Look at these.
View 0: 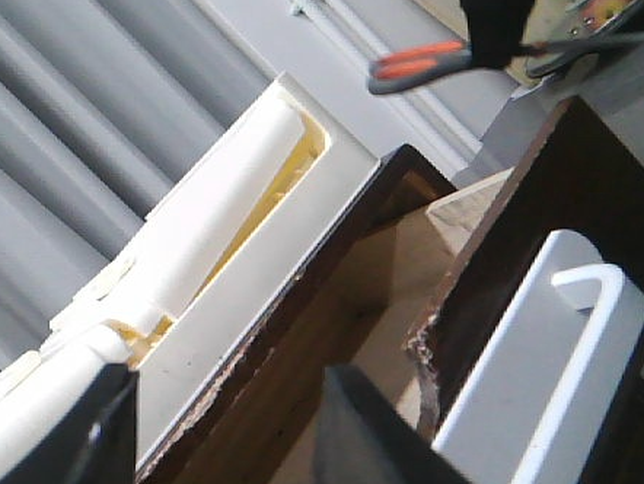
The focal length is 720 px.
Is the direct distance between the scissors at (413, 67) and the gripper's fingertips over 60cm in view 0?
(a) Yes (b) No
b
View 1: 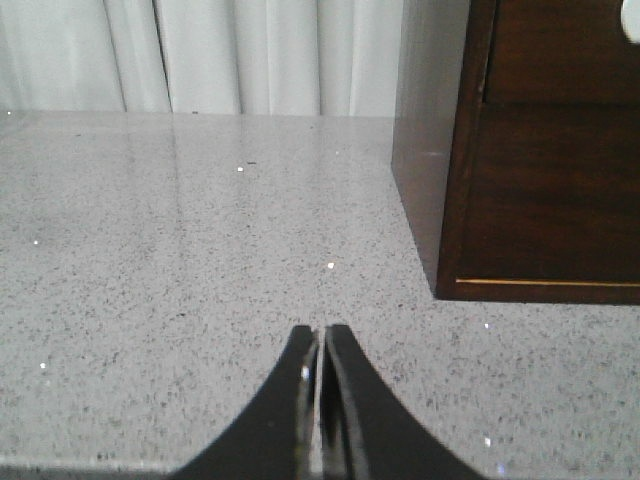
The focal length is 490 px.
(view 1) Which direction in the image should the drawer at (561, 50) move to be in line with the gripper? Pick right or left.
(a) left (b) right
a
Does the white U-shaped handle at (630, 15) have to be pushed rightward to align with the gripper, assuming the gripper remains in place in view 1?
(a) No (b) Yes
a
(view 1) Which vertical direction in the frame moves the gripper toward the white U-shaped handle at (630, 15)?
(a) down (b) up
b
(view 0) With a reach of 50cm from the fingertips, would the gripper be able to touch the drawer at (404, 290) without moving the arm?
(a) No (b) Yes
b
